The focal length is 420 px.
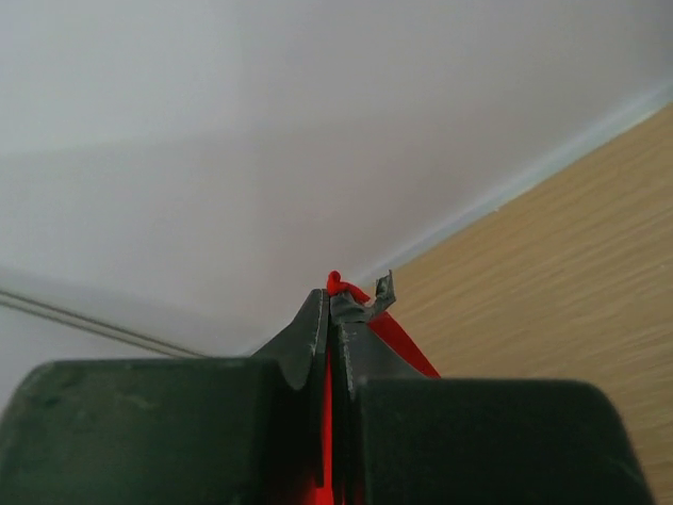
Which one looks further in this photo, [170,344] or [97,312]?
[170,344]

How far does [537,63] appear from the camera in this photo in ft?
1.80

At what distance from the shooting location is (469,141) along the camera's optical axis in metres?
0.63

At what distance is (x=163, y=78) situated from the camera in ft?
1.76

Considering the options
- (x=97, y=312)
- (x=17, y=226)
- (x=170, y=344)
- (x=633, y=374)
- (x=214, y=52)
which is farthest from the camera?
(x=170, y=344)

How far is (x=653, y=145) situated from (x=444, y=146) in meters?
0.27

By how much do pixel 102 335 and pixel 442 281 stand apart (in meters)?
0.77

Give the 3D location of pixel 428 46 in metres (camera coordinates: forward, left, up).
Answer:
(0.522, -0.116, 0.260)

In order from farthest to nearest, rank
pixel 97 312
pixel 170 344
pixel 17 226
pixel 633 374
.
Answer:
pixel 170 344 → pixel 97 312 → pixel 17 226 → pixel 633 374

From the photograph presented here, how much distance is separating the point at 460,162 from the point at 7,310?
36.60 inches

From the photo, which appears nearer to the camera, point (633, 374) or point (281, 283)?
point (633, 374)

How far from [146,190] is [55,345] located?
1.515 feet

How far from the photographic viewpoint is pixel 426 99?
579 millimetres

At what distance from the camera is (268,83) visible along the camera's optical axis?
1.803 feet

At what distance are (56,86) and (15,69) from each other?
0.04 m

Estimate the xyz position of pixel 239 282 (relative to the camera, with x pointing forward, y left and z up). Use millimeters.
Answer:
(865, 202, -63)

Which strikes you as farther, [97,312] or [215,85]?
[97,312]

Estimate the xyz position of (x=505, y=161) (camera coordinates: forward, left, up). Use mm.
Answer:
(670, -273, 147)

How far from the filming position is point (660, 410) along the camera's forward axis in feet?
1.40

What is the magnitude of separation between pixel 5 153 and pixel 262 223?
0.39 meters

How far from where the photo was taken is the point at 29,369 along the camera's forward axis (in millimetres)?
824

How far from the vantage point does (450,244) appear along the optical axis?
28.68 inches

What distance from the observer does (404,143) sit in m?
0.63
